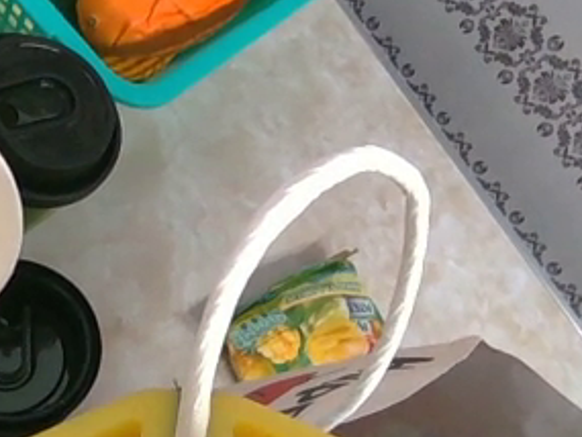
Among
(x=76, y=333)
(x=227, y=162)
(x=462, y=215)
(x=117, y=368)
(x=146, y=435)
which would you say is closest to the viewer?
(x=146, y=435)

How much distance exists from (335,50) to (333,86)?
0.043 metres

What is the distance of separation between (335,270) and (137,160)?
0.504ft

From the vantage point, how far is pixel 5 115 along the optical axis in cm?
33.5

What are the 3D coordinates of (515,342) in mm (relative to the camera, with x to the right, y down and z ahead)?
(177, 97, 684)

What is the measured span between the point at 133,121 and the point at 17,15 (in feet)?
0.421

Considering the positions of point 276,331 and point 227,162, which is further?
point 227,162

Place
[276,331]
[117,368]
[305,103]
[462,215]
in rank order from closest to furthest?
[117,368]
[276,331]
[305,103]
[462,215]

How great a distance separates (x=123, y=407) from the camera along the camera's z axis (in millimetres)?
86

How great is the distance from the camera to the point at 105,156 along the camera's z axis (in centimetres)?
36.9

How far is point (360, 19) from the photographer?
2.721ft

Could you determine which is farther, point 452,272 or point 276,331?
point 452,272

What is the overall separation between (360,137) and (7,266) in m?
0.440

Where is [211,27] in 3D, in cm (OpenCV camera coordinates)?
(-5.2, -12.5, 51.9)

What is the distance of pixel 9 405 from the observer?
0.390m

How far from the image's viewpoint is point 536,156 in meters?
0.786

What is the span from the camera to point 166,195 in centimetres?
52.8

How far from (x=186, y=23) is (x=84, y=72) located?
136 mm

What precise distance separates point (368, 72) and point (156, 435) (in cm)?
66.3

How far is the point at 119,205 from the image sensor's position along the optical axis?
19.72 inches

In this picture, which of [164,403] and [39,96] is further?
[39,96]

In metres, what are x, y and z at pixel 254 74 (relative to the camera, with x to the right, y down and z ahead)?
(-0.029, -0.113, 0.629)

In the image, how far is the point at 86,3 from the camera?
468 millimetres
